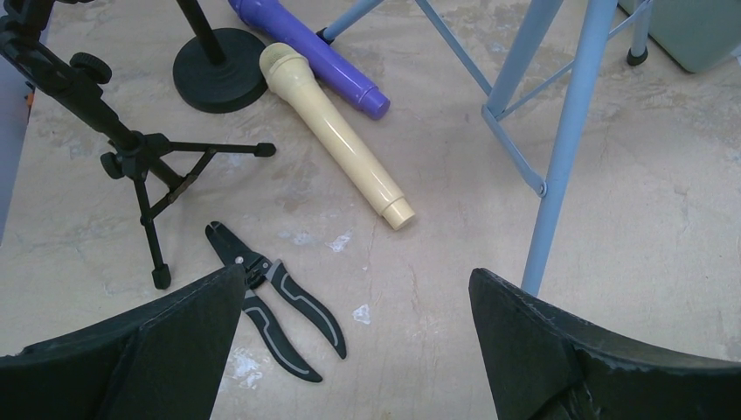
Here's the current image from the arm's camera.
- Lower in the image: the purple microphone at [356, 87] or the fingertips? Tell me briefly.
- In the image, the fingertips appear lower than the purple microphone at [356, 87].
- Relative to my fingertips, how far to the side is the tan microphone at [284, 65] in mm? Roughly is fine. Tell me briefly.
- Approximately 85 mm left.
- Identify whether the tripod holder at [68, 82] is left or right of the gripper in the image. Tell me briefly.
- Left, that's it.
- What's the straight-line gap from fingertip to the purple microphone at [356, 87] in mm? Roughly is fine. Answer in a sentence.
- The gap is 289 mm.
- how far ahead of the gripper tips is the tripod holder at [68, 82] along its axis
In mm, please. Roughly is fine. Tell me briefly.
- Roughly 124 mm ahead of the tips.
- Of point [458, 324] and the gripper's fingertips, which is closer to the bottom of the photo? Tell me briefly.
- Point [458, 324] is closer to the bottom edge than the gripper's fingertips.
